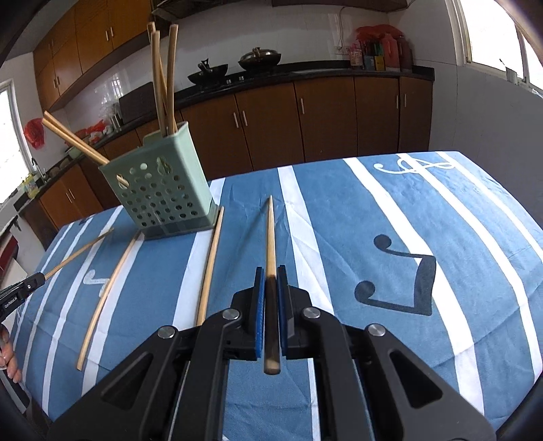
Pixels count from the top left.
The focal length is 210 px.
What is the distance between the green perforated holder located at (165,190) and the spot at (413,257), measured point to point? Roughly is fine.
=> Straight line: 30 cm.
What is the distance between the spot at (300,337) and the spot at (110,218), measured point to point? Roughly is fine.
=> Straight line: 48 cm.
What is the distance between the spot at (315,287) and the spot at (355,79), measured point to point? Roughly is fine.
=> Straight line: 139 cm.
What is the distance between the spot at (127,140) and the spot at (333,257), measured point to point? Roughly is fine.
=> Straight line: 159 cm.
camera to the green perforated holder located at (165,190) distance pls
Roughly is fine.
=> About 23 cm from the camera.
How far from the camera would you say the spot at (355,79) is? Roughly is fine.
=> Estimated at 105 cm.
